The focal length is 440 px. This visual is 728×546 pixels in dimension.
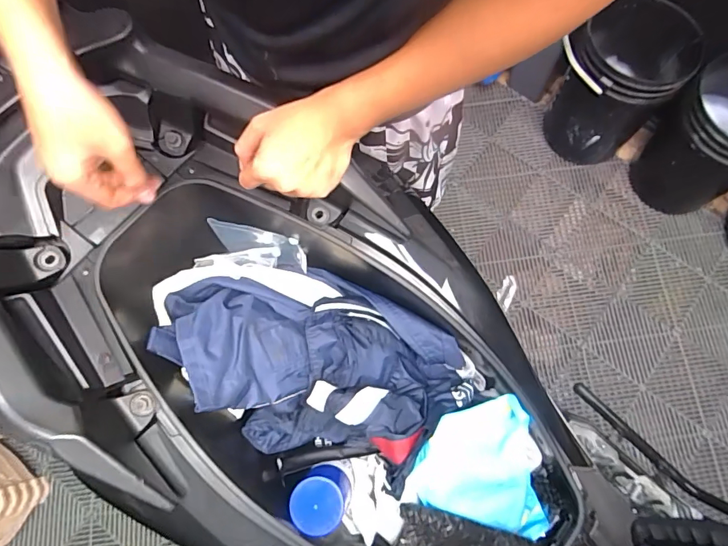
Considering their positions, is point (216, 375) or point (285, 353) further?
point (285, 353)

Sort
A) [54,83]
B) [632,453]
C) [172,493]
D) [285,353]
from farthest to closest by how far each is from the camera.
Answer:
[632,453] → [285,353] → [172,493] → [54,83]

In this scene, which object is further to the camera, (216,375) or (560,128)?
(560,128)

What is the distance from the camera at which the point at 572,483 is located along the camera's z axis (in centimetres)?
57.0

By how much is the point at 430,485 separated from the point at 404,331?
21.1 centimetres

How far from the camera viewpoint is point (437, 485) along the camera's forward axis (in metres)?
0.579

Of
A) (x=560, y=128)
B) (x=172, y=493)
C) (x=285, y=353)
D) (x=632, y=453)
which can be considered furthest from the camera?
(x=560, y=128)

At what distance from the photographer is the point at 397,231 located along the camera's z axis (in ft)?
1.717

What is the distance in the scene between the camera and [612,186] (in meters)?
1.350

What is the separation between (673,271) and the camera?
128.1 centimetres

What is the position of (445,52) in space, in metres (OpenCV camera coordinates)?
(0.065, -0.175, 0.346)

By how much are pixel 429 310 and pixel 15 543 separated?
144.7 centimetres

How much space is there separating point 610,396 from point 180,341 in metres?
1.180

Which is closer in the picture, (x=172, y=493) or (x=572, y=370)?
(x=172, y=493)

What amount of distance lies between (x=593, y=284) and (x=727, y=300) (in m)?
0.383

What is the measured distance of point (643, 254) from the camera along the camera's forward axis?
1.288m

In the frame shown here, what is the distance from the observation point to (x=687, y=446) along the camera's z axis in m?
1.158

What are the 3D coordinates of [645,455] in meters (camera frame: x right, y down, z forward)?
(0.616, 0.401, 0.918)

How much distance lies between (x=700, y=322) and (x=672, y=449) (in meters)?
0.375

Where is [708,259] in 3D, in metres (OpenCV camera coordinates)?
(1.041, -0.040, 1.252)

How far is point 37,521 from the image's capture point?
130.2 cm

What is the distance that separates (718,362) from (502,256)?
0.688 metres

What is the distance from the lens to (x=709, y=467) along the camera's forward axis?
3.698 feet
